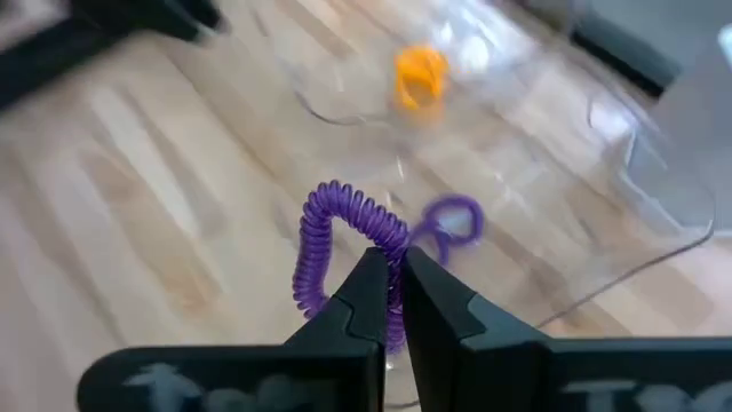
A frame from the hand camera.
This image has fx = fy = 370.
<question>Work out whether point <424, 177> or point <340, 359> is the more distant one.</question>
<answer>Point <424, 177>.</answer>
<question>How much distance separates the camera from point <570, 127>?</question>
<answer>37.9 cm.</answer>
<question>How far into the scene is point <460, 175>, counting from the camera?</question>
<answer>36.4 cm.</answer>
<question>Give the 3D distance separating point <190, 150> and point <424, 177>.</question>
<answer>24.4 cm.</answer>
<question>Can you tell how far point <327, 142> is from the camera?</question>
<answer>38.4 cm.</answer>
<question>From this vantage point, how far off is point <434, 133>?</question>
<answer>38.3 cm.</answer>
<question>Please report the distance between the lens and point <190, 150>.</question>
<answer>38.7 cm.</answer>
